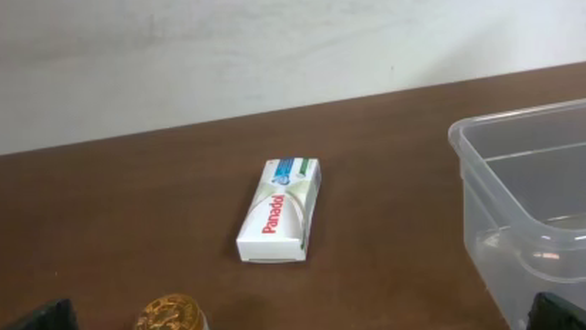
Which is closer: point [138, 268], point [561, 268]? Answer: Point [561, 268]
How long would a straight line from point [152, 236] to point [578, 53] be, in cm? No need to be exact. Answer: About 58 cm
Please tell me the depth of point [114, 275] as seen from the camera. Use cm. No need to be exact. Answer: About 38 cm
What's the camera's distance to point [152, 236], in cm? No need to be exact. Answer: About 42 cm
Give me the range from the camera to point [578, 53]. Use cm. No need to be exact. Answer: About 61 cm
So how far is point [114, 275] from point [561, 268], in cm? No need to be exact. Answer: About 33 cm
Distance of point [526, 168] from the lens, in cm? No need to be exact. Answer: About 32 cm
